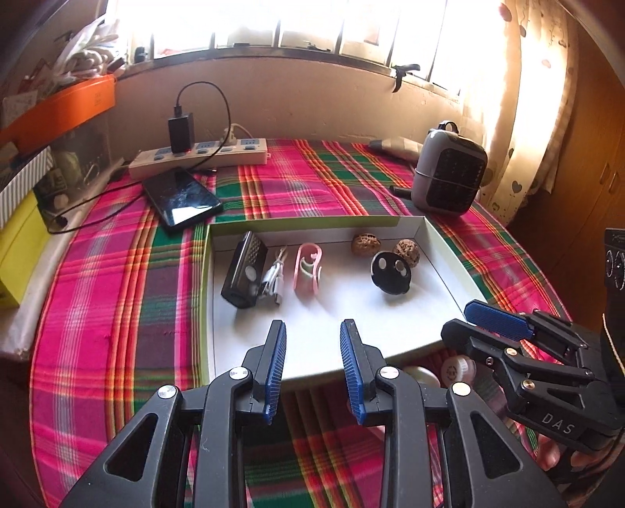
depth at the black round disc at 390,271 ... 217mm.
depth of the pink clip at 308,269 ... 213mm.
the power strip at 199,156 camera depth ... 337mm.
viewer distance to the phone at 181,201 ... 267mm.
